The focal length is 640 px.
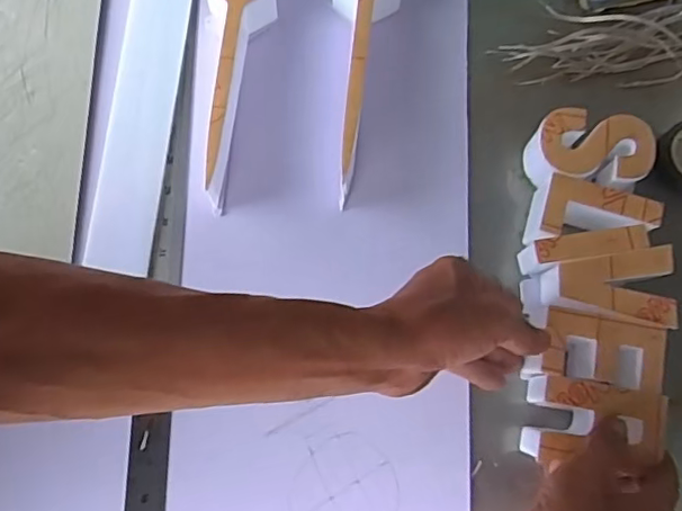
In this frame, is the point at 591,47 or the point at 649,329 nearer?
the point at 649,329

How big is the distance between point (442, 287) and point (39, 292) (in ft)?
0.70

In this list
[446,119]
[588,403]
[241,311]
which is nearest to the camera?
[241,311]

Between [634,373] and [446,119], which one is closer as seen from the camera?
[634,373]

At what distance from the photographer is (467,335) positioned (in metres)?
0.36

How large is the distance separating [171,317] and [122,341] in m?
0.03

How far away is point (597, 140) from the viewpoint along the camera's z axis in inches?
18.76

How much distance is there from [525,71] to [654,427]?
295 mm

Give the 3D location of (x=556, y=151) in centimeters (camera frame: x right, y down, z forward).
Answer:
(16.1, -7.8, 47.7)

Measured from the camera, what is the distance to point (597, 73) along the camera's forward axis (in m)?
0.53

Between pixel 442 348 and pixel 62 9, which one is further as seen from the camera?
pixel 62 9

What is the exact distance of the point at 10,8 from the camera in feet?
1.75

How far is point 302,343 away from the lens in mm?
334

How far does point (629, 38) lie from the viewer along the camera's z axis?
53.4 centimetres

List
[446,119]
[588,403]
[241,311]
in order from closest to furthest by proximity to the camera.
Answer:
[241,311]
[588,403]
[446,119]

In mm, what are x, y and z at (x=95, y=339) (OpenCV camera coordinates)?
(-114, 39, 297)

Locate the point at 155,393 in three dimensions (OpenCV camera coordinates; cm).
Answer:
(-9.2, 6.8, 31.6)

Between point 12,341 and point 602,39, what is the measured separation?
0.48 meters

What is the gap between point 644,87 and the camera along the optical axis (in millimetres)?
532

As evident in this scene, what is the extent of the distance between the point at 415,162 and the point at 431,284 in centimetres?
15.7

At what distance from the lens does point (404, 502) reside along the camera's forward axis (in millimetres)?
451

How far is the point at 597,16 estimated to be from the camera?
1.792 ft

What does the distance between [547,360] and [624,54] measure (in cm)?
27.4
